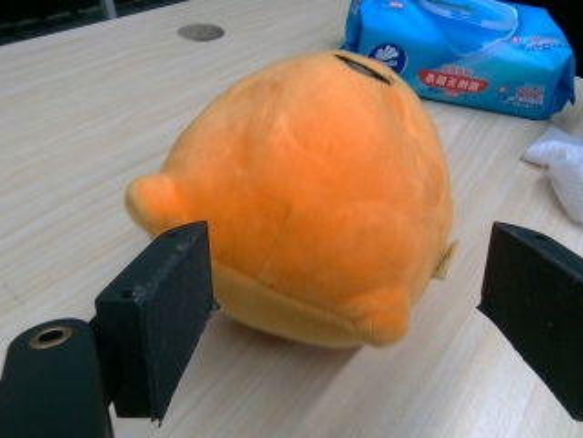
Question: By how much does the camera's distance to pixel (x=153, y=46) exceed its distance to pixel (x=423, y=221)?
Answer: Depth difference is 0.260 m.

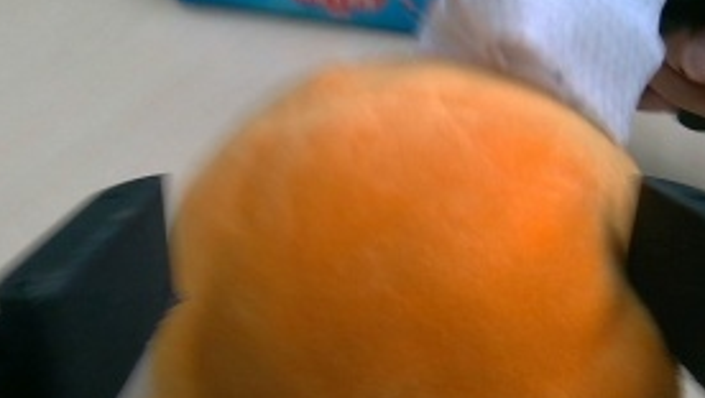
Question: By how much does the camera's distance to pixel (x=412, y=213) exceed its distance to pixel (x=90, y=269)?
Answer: Depth difference is 0.024 m.

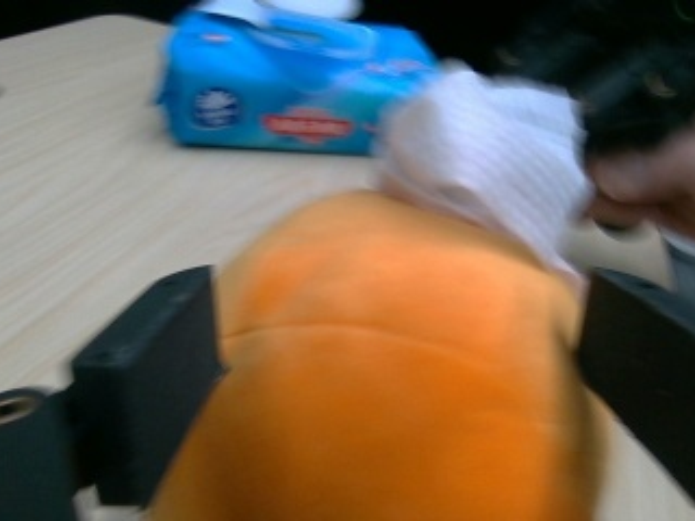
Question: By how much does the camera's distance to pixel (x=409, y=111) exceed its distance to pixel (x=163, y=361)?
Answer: Depth difference is 0.063 m.

